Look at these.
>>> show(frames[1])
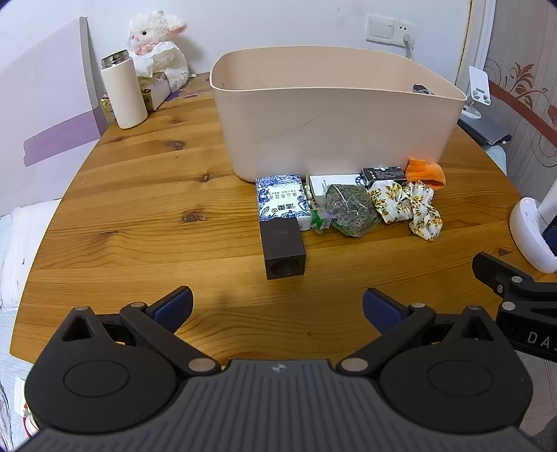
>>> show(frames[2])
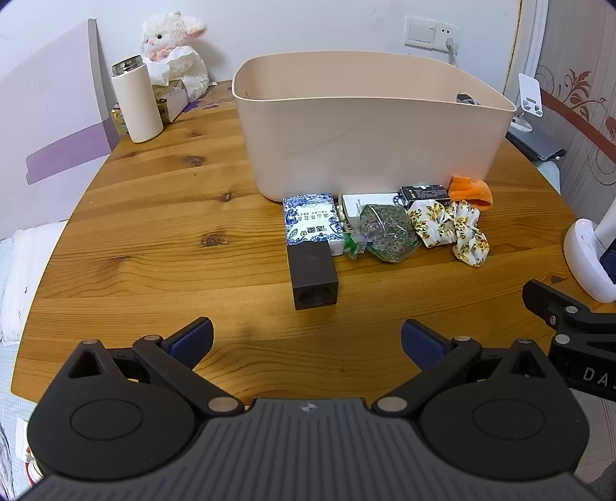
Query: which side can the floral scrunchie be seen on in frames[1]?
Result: Right.
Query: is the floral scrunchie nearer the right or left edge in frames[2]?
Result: Right.
